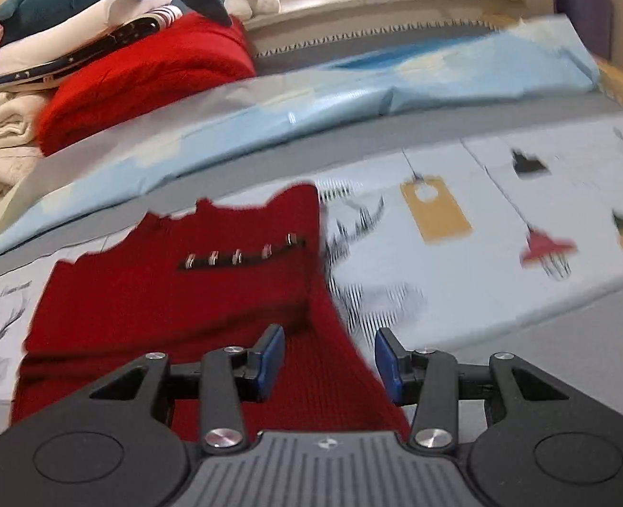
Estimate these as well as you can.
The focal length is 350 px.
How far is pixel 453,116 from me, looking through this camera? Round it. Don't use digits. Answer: Sixty centimetres
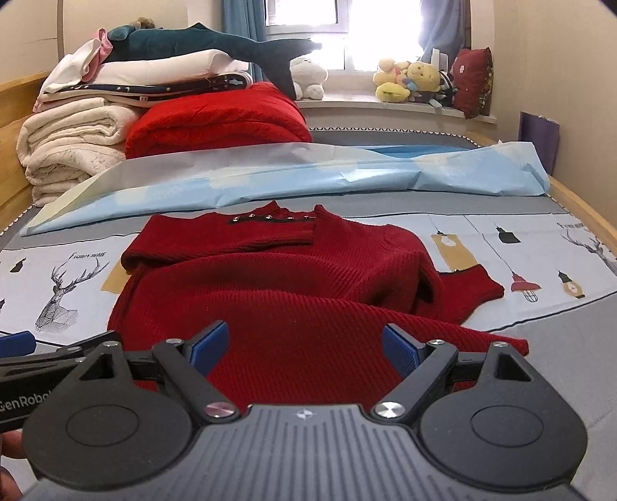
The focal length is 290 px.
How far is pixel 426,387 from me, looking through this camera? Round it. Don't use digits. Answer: Seven centimetres
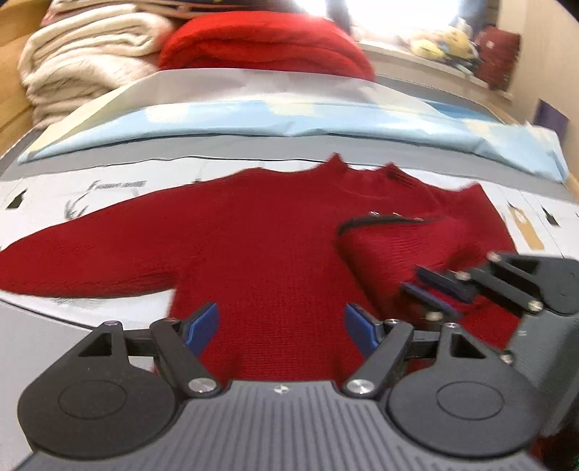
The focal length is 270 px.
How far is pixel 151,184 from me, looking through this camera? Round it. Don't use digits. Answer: Forty-one centimetres
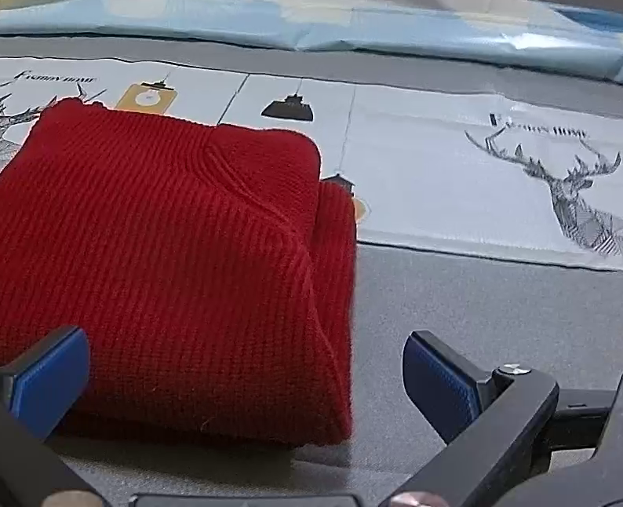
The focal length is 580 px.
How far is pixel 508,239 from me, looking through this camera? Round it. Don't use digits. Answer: Fifty centimetres
